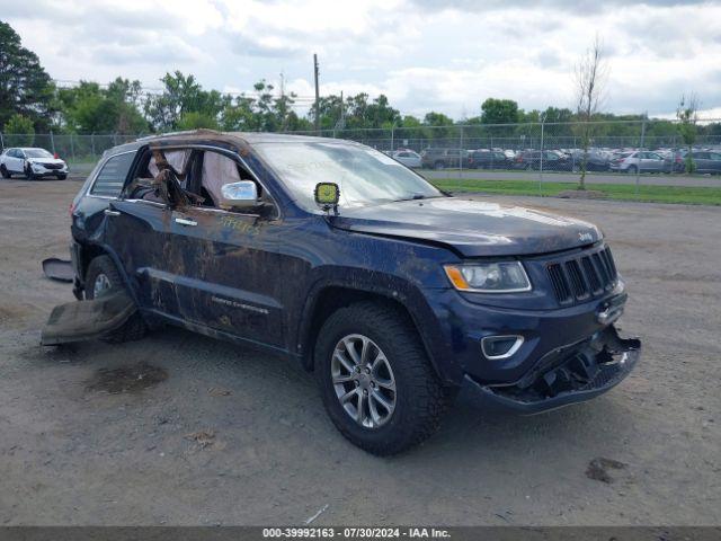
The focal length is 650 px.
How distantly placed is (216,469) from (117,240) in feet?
8.73

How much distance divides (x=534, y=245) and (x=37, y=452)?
3.10 meters

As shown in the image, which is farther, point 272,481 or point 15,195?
point 15,195

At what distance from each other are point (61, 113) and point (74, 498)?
71.7m

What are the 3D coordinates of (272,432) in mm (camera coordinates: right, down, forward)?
(-554, 1012, 4086)

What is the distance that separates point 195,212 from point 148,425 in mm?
1550

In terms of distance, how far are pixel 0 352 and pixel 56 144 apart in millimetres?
37917

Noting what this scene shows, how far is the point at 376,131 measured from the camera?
28234mm

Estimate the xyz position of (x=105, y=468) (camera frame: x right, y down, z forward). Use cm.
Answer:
(-143, 110, 365)

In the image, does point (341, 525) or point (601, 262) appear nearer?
point (341, 525)

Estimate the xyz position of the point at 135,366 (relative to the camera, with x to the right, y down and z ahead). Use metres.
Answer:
(-1.81, 0.78, 5.27)

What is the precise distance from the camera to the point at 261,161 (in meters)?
4.45

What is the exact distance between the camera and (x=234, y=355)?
549 centimetres

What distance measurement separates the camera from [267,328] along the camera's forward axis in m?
4.27

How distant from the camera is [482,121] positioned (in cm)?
6294

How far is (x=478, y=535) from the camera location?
3010mm

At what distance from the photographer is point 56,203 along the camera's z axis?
62.8ft

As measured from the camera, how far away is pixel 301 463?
12.1ft

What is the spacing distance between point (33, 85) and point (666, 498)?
71261mm

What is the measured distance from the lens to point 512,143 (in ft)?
85.0

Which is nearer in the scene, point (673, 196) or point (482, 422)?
point (482, 422)

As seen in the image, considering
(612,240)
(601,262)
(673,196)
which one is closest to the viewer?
(601,262)

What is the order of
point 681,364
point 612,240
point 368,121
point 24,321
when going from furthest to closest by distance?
point 368,121 > point 612,240 > point 24,321 > point 681,364
